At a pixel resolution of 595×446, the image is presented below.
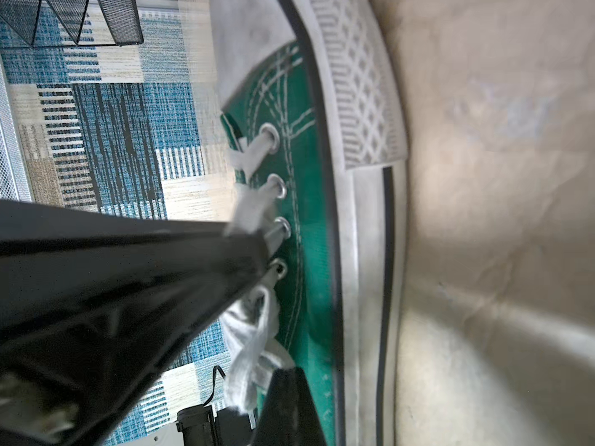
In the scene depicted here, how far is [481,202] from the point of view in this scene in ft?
0.23

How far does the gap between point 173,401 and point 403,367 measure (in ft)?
2.78

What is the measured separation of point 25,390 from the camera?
0.07 m

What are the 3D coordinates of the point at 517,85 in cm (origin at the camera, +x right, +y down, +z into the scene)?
(4.5, -2.6, 6.0)

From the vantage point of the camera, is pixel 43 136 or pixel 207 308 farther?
pixel 43 136

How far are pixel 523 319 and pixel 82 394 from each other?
0.375ft

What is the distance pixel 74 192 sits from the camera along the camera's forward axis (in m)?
0.62

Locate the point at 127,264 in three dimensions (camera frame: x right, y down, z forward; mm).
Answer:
(-40, 9, 65)

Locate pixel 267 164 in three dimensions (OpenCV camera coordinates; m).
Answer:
(-0.011, -0.020, 0.105)

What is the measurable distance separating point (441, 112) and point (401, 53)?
2.3 cm

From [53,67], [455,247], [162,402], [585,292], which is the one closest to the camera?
[585,292]

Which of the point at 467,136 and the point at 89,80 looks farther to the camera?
the point at 89,80

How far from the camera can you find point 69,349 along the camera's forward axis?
0.247 feet

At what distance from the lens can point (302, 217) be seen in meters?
0.10

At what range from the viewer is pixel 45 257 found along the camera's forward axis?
0.06 metres

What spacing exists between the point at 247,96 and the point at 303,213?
1.74 inches

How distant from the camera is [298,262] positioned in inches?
4.29

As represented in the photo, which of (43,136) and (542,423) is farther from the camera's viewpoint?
(43,136)

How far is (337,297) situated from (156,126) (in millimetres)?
712

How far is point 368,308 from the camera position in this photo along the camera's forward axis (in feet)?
0.31

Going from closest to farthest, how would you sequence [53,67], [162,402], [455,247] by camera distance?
[455,247] < [53,67] < [162,402]

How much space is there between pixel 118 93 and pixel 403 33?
28.90 inches

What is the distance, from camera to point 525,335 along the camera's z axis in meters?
0.07
